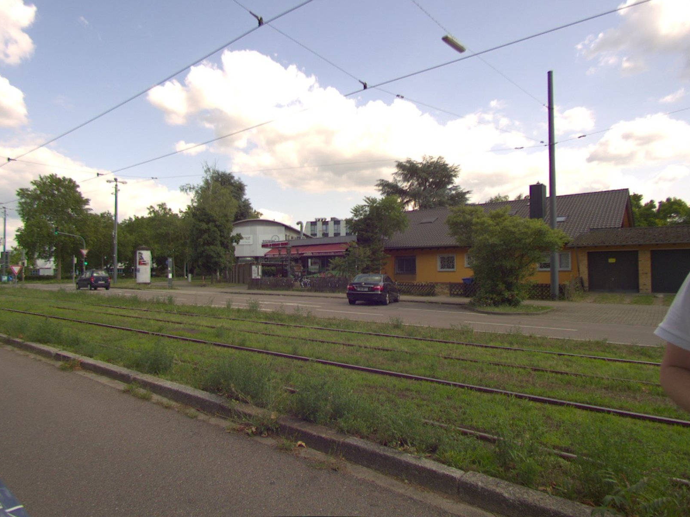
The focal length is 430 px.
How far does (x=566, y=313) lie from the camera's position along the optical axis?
55.0 feet

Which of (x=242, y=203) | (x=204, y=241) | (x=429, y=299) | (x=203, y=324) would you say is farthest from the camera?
(x=242, y=203)

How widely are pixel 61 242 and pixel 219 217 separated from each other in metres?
41.8

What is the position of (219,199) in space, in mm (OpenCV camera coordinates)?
(-14848, -6780, 50080)

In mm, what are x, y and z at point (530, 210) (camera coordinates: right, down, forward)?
(14896, -3781, 35494)

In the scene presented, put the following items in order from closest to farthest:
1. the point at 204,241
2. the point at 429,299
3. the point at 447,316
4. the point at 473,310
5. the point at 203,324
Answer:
the point at 203,324
the point at 447,316
the point at 473,310
the point at 429,299
the point at 204,241

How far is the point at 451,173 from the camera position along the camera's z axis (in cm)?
6169

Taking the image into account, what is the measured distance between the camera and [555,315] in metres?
16.0

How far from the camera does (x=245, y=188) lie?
74.6 meters

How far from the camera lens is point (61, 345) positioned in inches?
295

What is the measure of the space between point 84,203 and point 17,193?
32.4 feet

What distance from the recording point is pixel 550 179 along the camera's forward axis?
2180 centimetres

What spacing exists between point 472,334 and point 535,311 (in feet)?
26.4

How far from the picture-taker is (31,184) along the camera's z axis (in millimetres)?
71598

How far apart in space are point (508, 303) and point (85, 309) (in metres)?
17.4

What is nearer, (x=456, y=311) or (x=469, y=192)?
(x=456, y=311)

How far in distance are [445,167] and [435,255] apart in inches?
1137

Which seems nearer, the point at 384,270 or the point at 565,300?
the point at 565,300

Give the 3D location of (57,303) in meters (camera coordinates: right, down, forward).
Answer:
(-14.06, 2.14, 20.27)

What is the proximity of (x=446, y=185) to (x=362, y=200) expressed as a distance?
32.1 meters

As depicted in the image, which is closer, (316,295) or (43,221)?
(316,295)

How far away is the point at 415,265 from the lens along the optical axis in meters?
40.2

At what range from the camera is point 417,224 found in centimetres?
4000
